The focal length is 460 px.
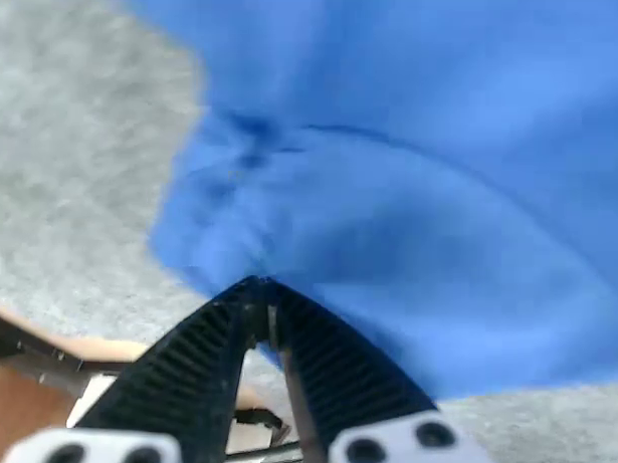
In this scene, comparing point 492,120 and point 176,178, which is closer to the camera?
point 492,120

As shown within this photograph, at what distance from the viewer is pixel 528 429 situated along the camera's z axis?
0.215 m

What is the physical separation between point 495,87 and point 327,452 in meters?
0.084

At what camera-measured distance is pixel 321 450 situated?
0.079m

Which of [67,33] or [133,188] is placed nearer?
[67,33]

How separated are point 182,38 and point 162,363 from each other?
72 mm

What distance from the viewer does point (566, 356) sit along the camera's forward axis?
0.163m

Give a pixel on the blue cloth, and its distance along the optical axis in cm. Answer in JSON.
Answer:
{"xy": [409, 195], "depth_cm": 12.6}

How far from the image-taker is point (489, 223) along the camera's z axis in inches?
5.13

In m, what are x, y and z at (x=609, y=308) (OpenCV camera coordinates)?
(0.094, 0.024, 0.145)

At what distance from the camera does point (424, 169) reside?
0.122 metres

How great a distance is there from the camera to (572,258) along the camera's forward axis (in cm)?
13.5

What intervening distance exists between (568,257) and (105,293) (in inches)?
6.48

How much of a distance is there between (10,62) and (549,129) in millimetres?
134

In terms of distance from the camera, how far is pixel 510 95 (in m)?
0.105

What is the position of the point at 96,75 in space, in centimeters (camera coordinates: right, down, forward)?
(-5.3, -3.9, 11.4)

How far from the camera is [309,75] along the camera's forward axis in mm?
108
